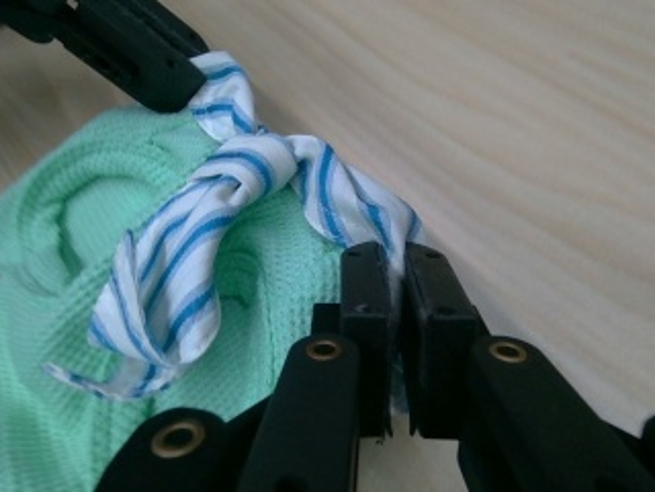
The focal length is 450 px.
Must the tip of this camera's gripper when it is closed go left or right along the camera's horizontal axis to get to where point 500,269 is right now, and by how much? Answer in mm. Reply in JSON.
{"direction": "right", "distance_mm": 42}

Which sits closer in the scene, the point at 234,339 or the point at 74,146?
the point at 234,339

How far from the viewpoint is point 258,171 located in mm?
98

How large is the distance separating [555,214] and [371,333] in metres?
0.106

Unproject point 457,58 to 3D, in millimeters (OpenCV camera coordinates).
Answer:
(57, -82, 193)

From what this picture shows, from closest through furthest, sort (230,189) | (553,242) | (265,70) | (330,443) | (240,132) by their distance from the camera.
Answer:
(330,443), (230,189), (240,132), (553,242), (265,70)

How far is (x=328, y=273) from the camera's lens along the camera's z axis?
3.77 inches

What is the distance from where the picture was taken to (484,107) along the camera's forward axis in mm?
176

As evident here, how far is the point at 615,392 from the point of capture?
0.117 meters

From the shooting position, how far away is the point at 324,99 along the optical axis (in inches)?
7.52

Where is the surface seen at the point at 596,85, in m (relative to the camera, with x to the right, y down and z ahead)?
(0.108, -0.065, 0.173)

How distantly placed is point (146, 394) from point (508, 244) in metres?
0.114

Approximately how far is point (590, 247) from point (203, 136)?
12.6 cm

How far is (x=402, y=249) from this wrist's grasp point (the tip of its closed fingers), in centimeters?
1.7

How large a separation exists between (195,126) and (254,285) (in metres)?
0.059

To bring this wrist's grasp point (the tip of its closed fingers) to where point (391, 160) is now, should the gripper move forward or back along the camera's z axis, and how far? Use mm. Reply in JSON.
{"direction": "forward", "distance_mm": 57}

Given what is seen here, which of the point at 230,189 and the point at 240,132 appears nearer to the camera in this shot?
the point at 230,189

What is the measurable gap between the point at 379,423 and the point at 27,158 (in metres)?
0.199

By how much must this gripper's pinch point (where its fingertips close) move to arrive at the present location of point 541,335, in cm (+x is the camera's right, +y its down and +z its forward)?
(4.9, 2.0, 1.6)

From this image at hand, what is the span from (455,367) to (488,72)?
0.508 feet

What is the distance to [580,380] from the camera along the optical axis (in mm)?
120

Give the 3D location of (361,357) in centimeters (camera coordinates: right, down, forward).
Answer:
(0.6, 1.8, 7.2)

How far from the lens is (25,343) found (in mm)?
131

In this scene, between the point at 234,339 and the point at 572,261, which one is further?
the point at 572,261

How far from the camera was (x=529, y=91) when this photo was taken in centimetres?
17.7

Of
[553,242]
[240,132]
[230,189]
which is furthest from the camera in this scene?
[553,242]

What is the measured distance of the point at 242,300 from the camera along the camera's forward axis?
116mm
